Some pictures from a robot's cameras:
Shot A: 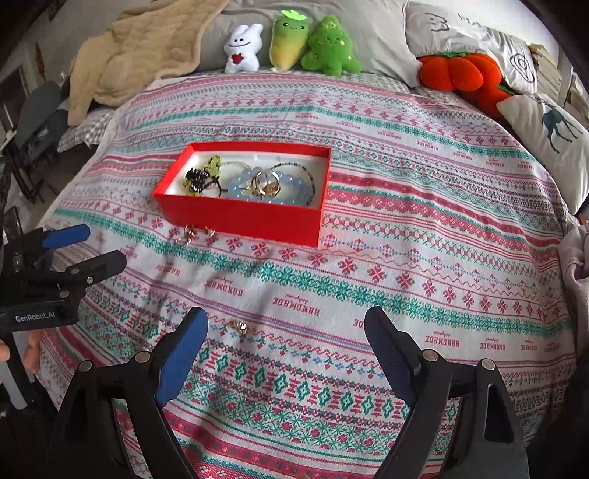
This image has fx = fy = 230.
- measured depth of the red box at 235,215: 21.3 centimetres.
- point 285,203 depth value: 21.1 centimetres.
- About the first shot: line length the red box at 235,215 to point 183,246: 7.6 centimetres.
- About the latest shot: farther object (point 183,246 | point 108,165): Point 108,165.
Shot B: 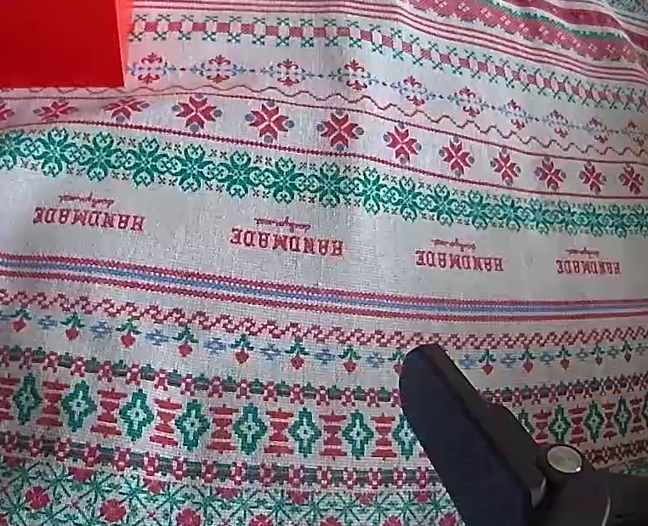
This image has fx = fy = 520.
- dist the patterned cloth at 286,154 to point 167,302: 7.4 centimetres.
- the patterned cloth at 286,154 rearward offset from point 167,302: 2.9 centimetres.
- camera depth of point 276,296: 18.3 centimetres.
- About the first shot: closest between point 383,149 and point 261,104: Point 383,149.
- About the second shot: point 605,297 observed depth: 21.8 centimetres.
